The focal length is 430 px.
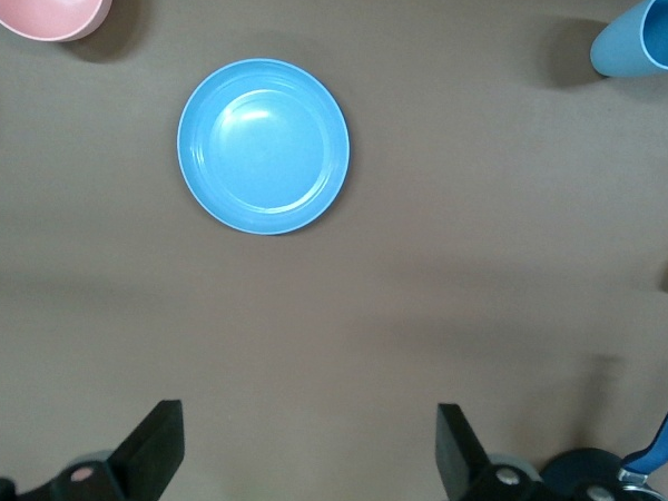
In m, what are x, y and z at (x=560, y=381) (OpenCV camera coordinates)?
(0.317, 0.183, 0.590)

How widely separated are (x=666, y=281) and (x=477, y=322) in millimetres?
257

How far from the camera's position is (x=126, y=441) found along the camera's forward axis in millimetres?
120

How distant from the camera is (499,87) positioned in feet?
1.667

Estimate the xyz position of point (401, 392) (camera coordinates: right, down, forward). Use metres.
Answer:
(0.094, 0.197, 0.593)

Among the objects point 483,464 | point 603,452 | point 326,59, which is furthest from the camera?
point 603,452

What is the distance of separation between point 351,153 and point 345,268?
0.145 metres

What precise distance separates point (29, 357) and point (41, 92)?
0.345m

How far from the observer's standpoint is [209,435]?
0.608 m

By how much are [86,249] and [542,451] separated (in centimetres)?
68.9

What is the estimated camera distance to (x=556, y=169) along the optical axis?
52.8 centimetres

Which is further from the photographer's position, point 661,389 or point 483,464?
point 661,389

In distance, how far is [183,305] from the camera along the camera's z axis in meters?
0.566

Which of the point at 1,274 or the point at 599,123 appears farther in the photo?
the point at 1,274

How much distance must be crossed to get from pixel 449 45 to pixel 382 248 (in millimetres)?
253

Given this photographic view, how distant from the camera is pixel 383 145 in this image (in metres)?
0.523

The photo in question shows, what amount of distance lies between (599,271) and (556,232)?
83mm

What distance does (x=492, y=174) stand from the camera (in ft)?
1.737

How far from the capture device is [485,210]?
0.539m

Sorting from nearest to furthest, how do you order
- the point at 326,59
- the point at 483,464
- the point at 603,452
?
1. the point at 483,464
2. the point at 326,59
3. the point at 603,452

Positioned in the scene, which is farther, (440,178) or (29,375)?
(29,375)

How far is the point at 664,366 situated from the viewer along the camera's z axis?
585 millimetres

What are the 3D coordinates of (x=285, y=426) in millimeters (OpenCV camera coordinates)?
(-68, 250, 605)
